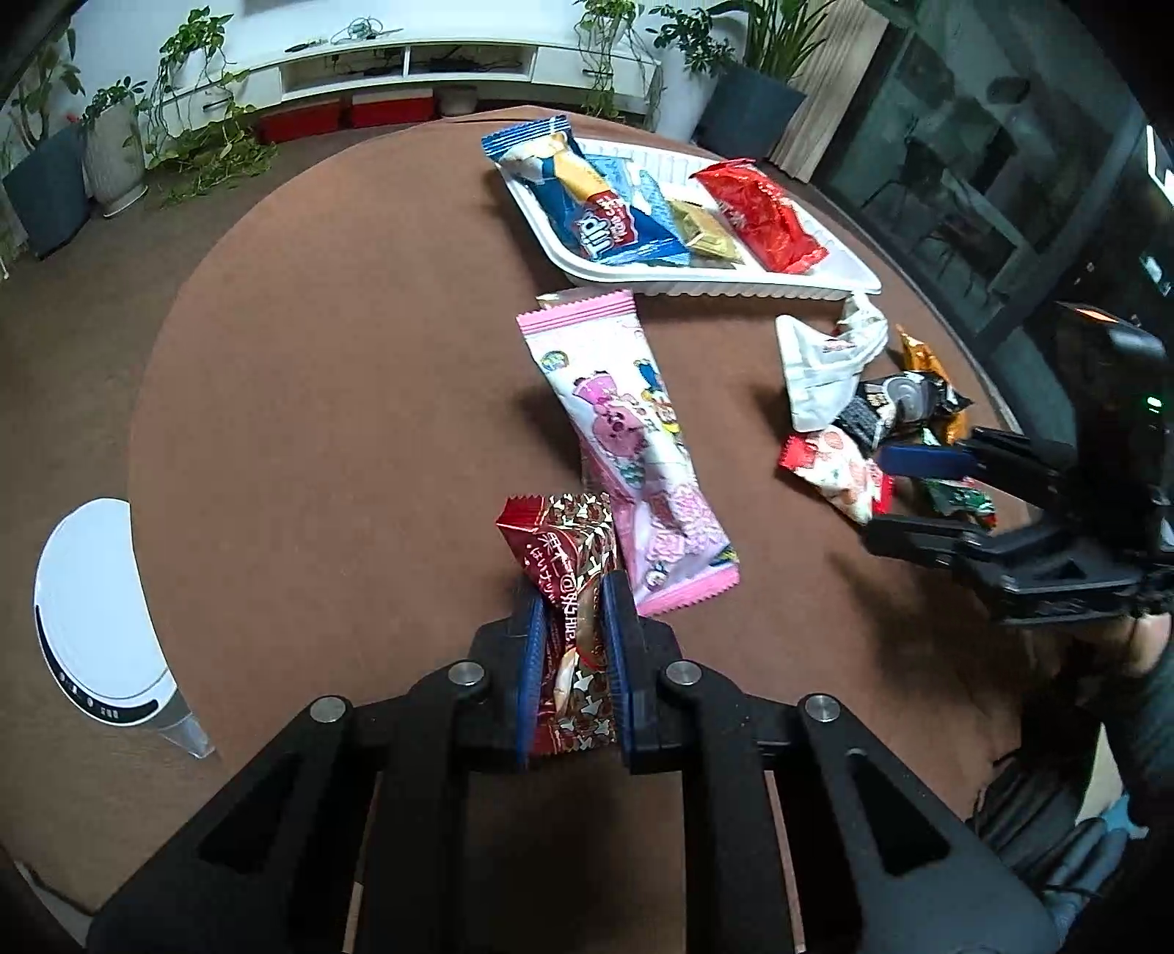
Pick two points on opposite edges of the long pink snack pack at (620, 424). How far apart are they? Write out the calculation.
Physical size ≈ 13.0 cm
Edges: (571, 302), (693, 603)
Size in pixels = √((693 − 571)² + (603 − 302)²) = 325 px
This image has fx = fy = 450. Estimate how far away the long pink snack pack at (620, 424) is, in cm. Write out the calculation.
Distance = focal length × physical size / size in pixels = 450 × 13.0 / 325 = 18.0 cm
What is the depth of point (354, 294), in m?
0.214
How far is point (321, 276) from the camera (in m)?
0.217
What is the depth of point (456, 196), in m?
0.291
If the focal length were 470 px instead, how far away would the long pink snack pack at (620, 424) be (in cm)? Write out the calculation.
Distance = focal length × physical size / size in pixels = 470 × 13.0 / 325 = 18.8 cm
